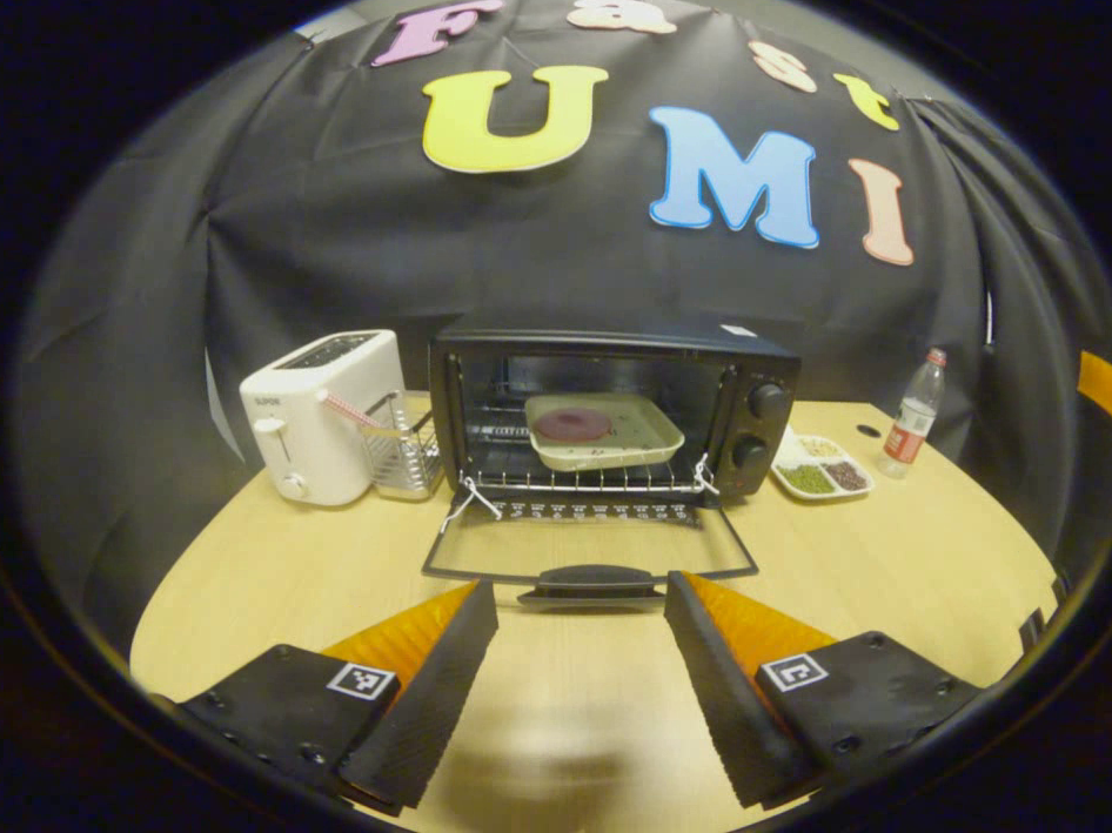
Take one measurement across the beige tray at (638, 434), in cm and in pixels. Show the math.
Actual span ≈ 15.9 cm
Edges: (529, 434), (677, 428)
Span in pixels = √((677 − 529)² + (434 − 428)²) = 148 px
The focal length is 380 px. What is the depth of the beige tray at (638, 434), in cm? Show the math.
Distance from the camera = focal length × actual span / span in pixels = 380 × 15.9 / 148 = 40.8 cm
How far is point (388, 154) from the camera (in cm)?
44.8
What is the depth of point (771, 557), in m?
0.315
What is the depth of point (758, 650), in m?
0.078
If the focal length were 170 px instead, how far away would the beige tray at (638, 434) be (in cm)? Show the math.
Distance from the camera = focal length × actual span / span in pixels = 170 × 15.9 / 148 = 18.3 cm
